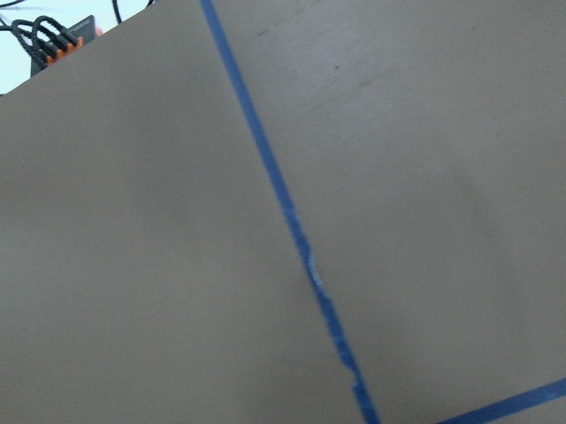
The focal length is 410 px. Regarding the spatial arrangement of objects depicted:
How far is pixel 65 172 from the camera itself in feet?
1.203

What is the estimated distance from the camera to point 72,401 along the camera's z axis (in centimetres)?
33.6

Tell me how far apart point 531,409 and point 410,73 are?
244mm

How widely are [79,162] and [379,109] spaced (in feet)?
0.863

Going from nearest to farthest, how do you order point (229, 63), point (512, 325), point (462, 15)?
point (512, 325)
point (462, 15)
point (229, 63)

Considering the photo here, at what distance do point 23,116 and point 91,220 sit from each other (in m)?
0.129

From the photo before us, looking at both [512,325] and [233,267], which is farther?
[233,267]

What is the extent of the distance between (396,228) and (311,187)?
0.070 meters

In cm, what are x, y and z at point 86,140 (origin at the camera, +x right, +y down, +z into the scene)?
(-17.7, -6.2, 36.5)

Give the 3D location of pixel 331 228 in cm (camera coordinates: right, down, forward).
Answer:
(3.5, 1.3, 30.6)

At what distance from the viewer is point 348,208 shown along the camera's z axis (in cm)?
30.5

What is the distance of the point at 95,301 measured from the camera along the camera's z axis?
0.344m

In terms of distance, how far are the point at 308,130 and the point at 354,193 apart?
6.2 cm

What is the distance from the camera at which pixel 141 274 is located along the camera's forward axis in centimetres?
33.8

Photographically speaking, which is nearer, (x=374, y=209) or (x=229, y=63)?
(x=374, y=209)

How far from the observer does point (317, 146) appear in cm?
31.5

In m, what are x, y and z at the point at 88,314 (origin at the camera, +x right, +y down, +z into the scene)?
(-0.164, 0.087, 0.344)

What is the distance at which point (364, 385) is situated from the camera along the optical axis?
290mm

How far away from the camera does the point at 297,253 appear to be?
0.311 meters

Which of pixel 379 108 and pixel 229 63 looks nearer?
pixel 379 108

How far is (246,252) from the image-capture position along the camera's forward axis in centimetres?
32.0

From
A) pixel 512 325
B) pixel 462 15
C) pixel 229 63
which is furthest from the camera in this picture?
pixel 229 63

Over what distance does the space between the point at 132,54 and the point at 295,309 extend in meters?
0.263
